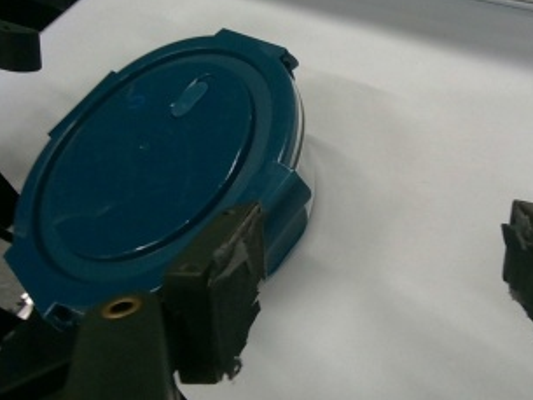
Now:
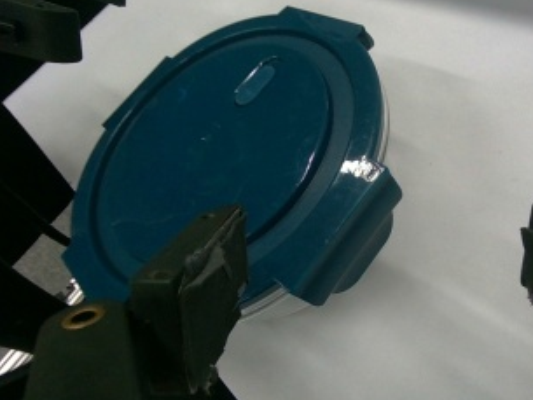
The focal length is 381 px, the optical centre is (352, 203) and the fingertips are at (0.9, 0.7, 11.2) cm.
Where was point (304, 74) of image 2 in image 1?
[233, 90]
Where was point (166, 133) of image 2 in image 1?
[108, 142]
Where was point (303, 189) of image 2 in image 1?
[225, 190]
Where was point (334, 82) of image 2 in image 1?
[258, 98]
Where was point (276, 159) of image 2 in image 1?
[204, 164]
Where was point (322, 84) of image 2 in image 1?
[247, 99]
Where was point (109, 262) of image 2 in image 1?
[49, 258]
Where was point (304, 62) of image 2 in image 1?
[234, 78]
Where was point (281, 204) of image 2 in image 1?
[206, 203]
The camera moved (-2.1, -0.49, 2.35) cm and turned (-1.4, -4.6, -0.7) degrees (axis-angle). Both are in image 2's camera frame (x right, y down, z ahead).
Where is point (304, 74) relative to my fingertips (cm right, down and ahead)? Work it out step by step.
Match in image 1: (233, 90)
Lens distortion: small
Corrected for the turn = (233, 90) rotated by (1.4, 4.6, 0.7) degrees = (266, 81)
Parallax in x = 266 − 304 = -38 px
Pixels from centre = 266 − 352 = -86 px
Depth = (focal length × move right − pixels from centre × move ahead) / parallax = (381 × (-2.1) − (-86) × 2.35) / (-38) = (-800.1 − (-202.1)) / (-38) = -598 / (-38) = 15.7 cm
Right of the camera = (x − centre x) × depth / focal length = (304 − 352) × 15.7 / 381 = -2.0 cm
Down from the camera = (y − centre y) × depth / focal length = (74 − 203) × 15.7 / 381 = -5.3 cm
Offset = (right, down, depth) − fingertips = (-2.0, -5.3, 15.7) − (0.9, 0.7, 11.2) = (-2.9, -6.0, 4.5) cm
Would the fingertips close on that exact spot? no
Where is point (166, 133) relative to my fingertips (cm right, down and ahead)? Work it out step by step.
Match in image 1: (108, 142)
Lens distortion: small, but the parallax is too slight for a reliable depth
Estimated depth ≈ 16.9 cm
Right of the camera = (x − centre x) × depth / focal length = (166 − 352) × 16.9 / 381 = -8.3 cm
Down from the camera = (y − centre y) × depth / focal length = (133 − 203) × 16.9 / 381 = -3.1 cm
Offset = (right, down, depth) − fingertips = (-8.3, -3.1, 16.9) − (0.9, 0.7, 11.2) = (-9.2, -3.8, 5.7) cm
Would the fingertips close on that exact spot? no
